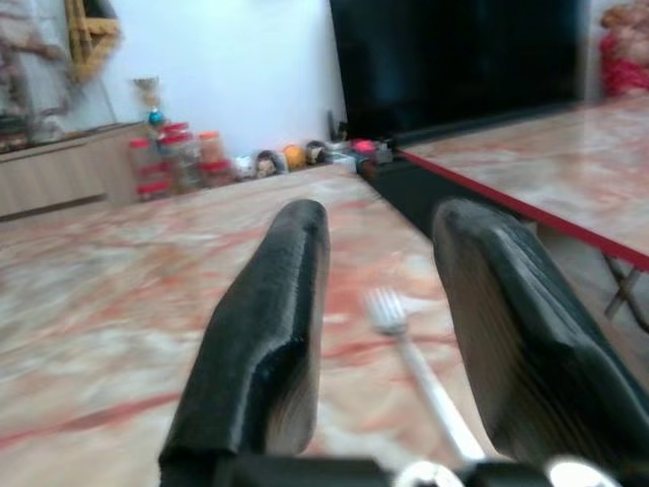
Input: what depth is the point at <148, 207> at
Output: 94.5 cm
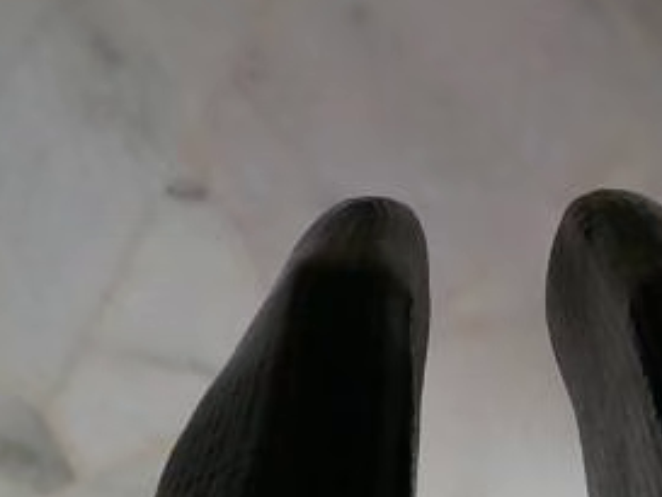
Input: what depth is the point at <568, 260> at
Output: 9.3 cm
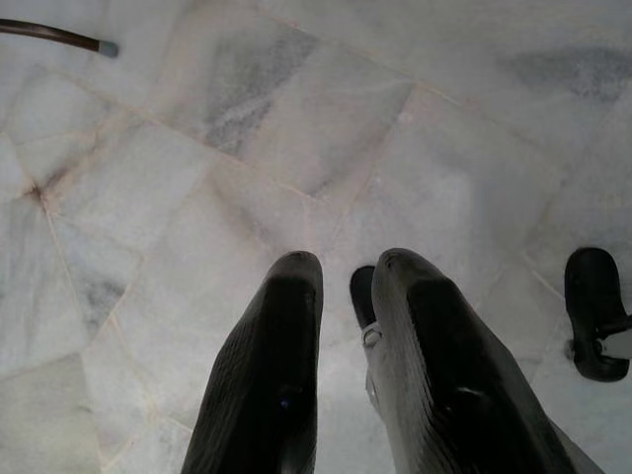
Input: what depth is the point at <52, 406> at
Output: 77.3 cm
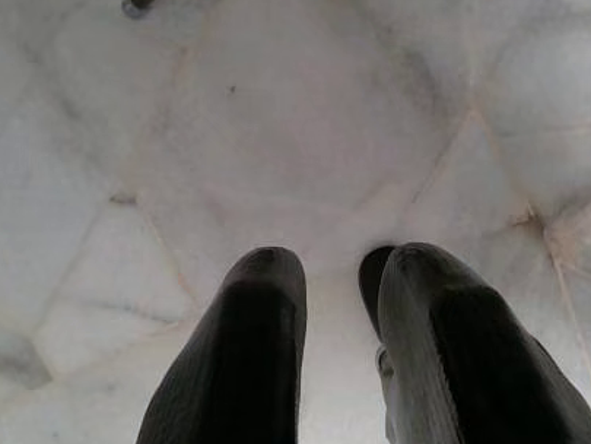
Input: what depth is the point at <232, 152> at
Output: 70.2 cm
